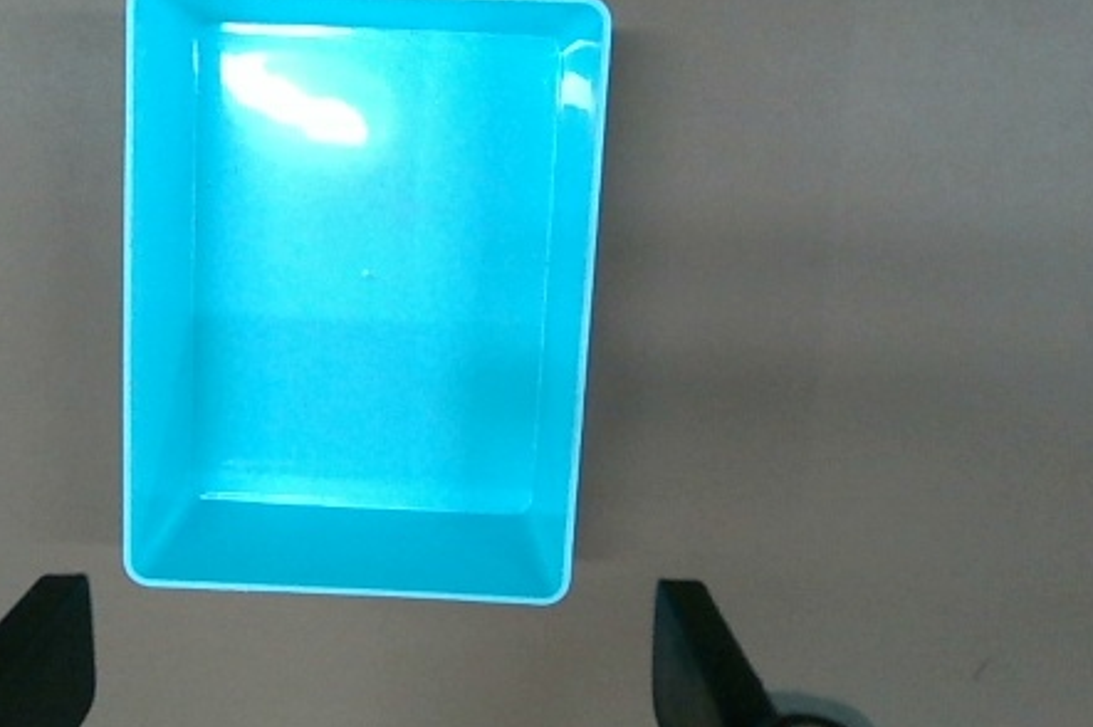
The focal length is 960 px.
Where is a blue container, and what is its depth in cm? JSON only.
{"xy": [364, 290], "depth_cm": 59.5}
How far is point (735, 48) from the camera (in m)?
0.574
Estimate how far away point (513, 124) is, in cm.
58.1
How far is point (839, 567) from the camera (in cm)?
62.1
